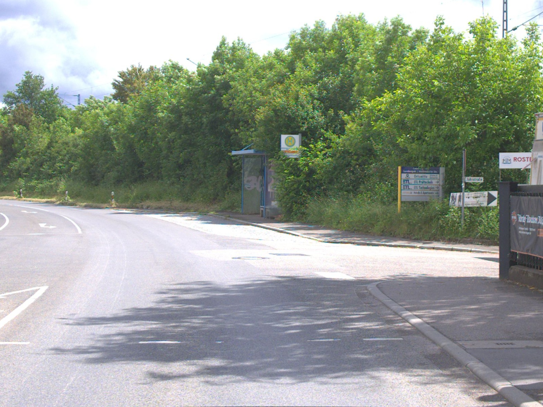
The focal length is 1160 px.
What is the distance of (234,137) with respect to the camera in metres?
62.0

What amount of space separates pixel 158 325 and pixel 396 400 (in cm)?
451

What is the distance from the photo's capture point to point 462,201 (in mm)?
34662

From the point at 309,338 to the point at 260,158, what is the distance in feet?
138

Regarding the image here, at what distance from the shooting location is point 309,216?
1773 inches

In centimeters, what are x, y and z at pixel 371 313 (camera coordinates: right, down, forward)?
(114, 125, 1328)

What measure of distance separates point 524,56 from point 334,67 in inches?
533

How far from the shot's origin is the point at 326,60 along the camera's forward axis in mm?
49835

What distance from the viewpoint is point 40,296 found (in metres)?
15.6

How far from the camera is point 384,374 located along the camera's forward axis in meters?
9.13

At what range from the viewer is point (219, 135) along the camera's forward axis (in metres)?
62.1

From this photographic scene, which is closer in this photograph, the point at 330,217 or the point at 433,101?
the point at 433,101

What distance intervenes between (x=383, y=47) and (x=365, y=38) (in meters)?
7.72

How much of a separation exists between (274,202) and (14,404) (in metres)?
44.6

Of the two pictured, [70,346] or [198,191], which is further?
[198,191]

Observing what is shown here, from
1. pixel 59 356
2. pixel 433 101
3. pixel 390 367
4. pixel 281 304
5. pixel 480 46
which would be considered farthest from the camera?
pixel 480 46

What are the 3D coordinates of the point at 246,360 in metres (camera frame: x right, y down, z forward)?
(-0.21, 1.34, 9.93)

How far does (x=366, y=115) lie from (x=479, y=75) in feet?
34.3

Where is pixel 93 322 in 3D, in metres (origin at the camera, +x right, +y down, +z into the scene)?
(-1.93, 1.28, 12.60)

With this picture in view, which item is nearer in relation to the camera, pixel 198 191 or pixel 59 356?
pixel 59 356

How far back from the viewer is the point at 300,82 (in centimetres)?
4676

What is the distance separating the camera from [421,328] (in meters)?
11.8

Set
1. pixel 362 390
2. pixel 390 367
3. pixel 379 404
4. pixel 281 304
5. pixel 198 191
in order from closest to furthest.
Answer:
pixel 379 404 < pixel 362 390 < pixel 390 367 < pixel 281 304 < pixel 198 191
